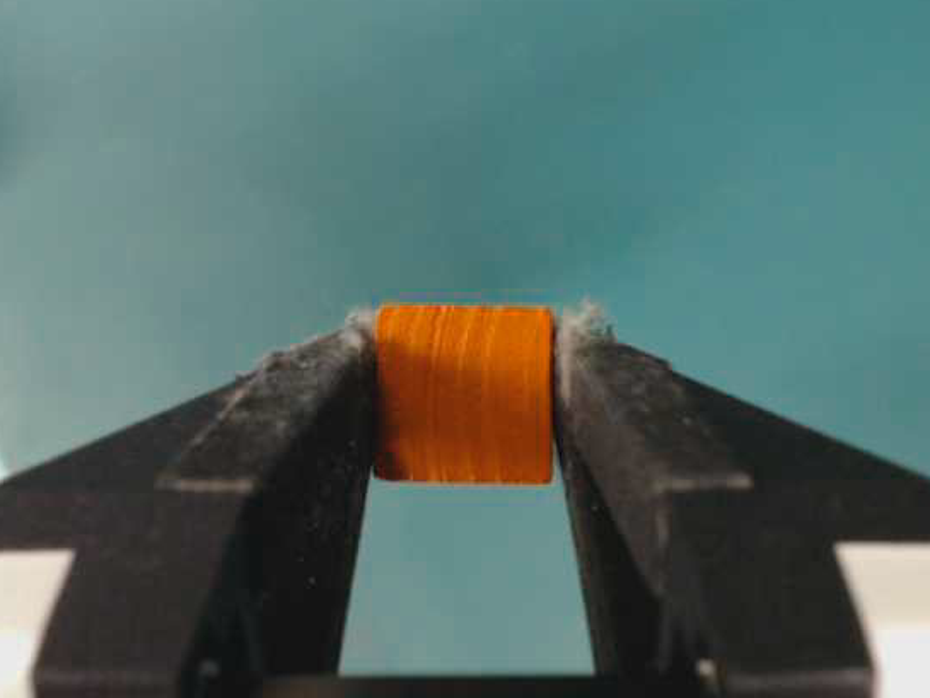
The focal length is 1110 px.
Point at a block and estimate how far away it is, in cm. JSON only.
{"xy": [463, 395], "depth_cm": 13.8}
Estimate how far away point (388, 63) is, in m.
0.31
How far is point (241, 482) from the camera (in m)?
0.09
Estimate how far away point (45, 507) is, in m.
0.08
